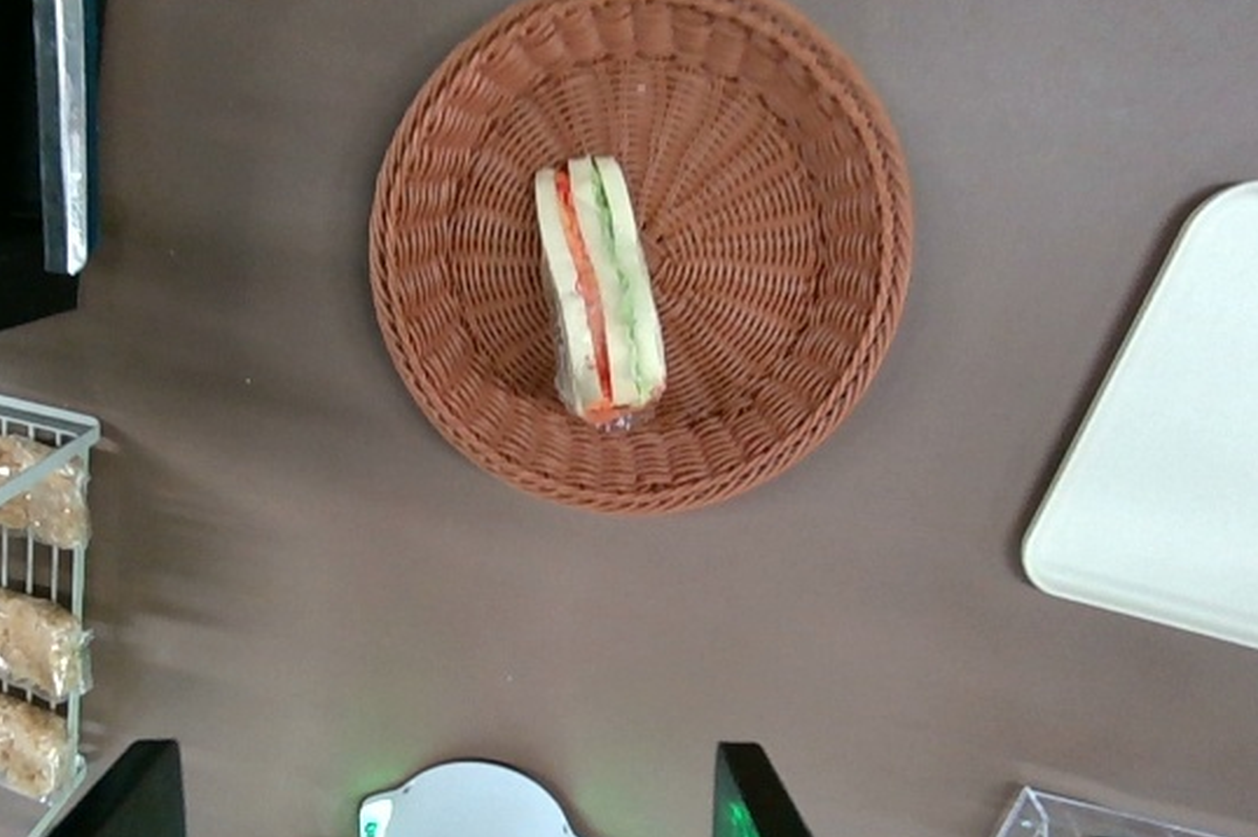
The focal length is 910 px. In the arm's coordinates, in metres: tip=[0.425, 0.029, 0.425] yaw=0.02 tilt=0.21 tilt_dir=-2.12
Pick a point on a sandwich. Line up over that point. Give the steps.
Sandwich: at (613, 370)
Spot straight below the gripper: (567, 358)
Offset right in the picture ≈ 0.024 m
Offset up in the picture ≈ -0.004 m
Picture right, in the arm's axes = (cos(yaw), sin(yaw)) = (cos(0.02), sin(0.02)) = (1.000, 0.020)
Picture up, in the arm's axes = (-sin(yaw), cos(yaw)) = (-0.020, 1.000)
Move = offset right · picture right + offset up · picture up = 0.024 · (1.000, 0.020) + (-0.004) · (-0.020, 1.000) = (0.024, -0.004) m
Goal = tip + move = (0.425, 0.029) + (0.024, -0.004) = (0.449, 0.025) m
Length of the move = √(0.024² + (-0.004)²) = 0.024 m
Lined up already (within 0.02 m)? 0.024 ≥ 0.02, so no
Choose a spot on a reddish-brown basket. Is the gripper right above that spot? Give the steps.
Reddish-brown basket: at (754, 139)
Spot straight below the gripper: (567, 358)
Offset right in the picture ≈ 0.097 m
Offset up in the picture ≈ 0.105 m
Picture right, in the arm's axes = (cos(yaw), sin(yaw)) = (cos(0.02), sin(0.02)) = (1.000, 0.020)
Picture up, in the arm's axes = (-sin(yaw), cos(yaw)) = (-0.020, 1.000)
Move = offset right · picture right + offset up · picture up = 0.097 · (1.000, 0.020) + 0.105 · (-0.020, 1.000) = (0.095, 0.107) m
Goal = tip + move = (0.425, 0.029) + (0.095, 0.107) = (0.520, 0.136) m
Length of the move = √(0.095² + 0.107²) = 0.143 m
Lined up (within 0.02 m)? 0.143 ≥ 0.02, so no
